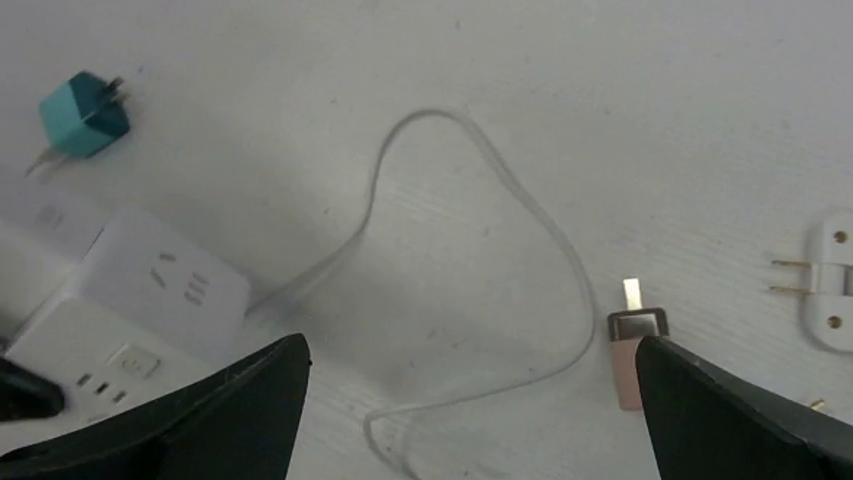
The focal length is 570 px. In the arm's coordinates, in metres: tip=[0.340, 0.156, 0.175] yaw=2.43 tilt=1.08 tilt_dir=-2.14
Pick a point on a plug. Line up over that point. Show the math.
Plug: at (85, 118)
Where the gripper would land: (553, 369)
Gap right in the picture ≈ -0.296 m
Gap up in the picture ≈ 0.162 m
Picture right, in the arm's axes = (cos(yaw), sin(yaw)) = (cos(2.43), sin(2.43)) = (-0.757, 0.653)
Picture up, in the arm's axes = (-sin(yaw), cos(yaw)) = (-0.653, -0.757)
Move = gap right × picture right + gap up × picture up = -0.296 × (-0.757, 0.653) + 0.162 × (-0.653, -0.757) = (0.118, -0.316) m
New position = tip + move = (0.340, 0.156) + (0.118, -0.316) = (0.458, -0.160) m
Distance to move = √(0.118² + (-0.316)²) = 0.337 m
Lined up before moving (within 0.02 m)? 0.337 ≥ 0.02, so no
